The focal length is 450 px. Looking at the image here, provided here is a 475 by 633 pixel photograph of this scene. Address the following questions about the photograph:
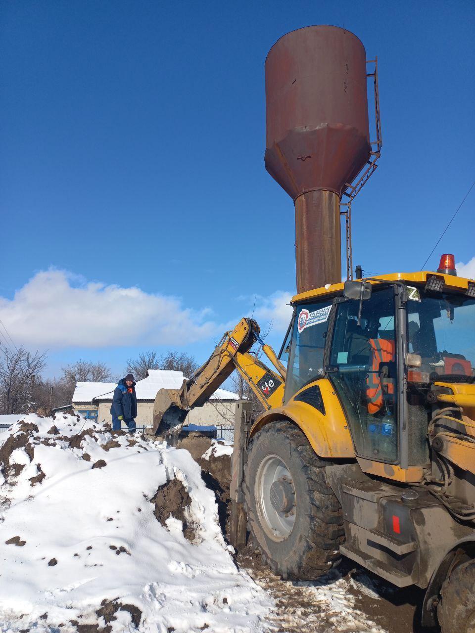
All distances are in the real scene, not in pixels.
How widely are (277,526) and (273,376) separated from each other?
196 cm

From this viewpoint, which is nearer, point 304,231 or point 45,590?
point 45,590

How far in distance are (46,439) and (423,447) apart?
4782 millimetres

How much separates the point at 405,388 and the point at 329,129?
6.46 metres

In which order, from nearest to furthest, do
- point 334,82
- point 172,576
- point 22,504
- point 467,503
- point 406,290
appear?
point 467,503
point 406,290
point 172,576
point 22,504
point 334,82

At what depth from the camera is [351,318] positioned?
4023 mm

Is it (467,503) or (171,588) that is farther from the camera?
(171,588)

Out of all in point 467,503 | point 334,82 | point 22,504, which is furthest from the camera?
point 334,82

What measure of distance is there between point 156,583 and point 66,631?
872 mm

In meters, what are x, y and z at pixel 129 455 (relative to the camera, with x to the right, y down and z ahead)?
(-1.41, 1.81, 5.87)

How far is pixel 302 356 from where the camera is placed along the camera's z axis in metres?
4.70

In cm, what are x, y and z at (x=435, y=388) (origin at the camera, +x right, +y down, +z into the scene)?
(144, 53, 328)

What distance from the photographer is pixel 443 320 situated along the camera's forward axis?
12.2ft

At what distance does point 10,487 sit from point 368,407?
170 inches

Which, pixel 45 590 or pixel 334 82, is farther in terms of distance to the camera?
pixel 334 82

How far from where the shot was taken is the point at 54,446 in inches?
227

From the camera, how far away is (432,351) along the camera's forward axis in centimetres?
355

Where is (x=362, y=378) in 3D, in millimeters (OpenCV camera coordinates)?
(1036, 511, 3734)

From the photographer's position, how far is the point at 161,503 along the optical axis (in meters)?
5.24

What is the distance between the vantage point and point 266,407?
227 inches

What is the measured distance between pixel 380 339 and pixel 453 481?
1151 millimetres

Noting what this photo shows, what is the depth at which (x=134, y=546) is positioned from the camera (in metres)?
4.45

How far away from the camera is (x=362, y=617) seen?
3629mm
